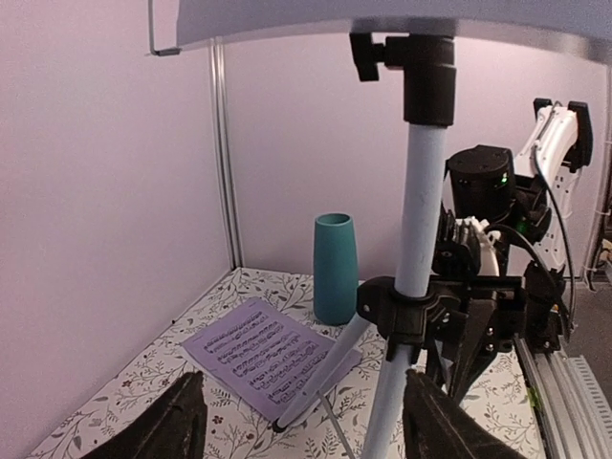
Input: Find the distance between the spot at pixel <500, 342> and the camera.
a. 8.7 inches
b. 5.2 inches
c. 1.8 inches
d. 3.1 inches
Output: a.
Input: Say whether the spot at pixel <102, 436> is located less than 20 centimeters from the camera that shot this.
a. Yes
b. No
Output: b.
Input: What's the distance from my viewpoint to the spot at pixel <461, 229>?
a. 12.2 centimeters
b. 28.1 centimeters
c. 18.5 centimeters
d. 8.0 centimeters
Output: c.
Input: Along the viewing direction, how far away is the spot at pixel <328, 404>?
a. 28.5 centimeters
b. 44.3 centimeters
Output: b.
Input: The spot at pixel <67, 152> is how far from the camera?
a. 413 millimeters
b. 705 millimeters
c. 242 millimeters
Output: a.
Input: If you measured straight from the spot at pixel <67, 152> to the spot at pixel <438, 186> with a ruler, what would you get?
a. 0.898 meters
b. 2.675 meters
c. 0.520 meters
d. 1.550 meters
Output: c.
